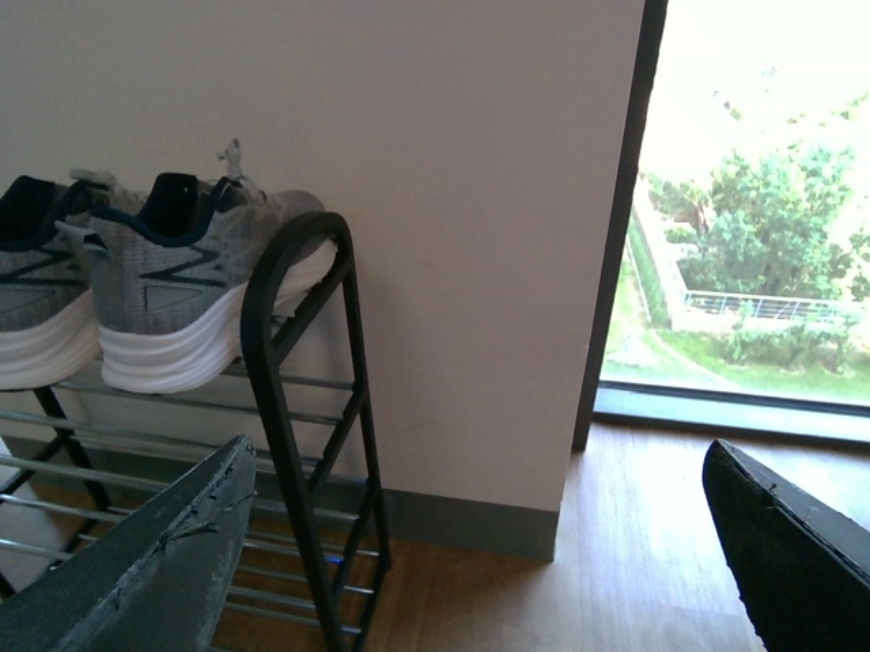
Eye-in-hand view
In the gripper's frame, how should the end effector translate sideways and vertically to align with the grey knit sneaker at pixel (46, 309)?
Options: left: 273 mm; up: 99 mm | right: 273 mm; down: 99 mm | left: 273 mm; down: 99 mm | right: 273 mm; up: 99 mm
left: 273 mm; down: 99 mm
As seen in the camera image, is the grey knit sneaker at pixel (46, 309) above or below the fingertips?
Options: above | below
above
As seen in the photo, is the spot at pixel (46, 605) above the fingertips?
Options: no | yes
no
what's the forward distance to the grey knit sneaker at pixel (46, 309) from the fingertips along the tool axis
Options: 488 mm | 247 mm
247 mm
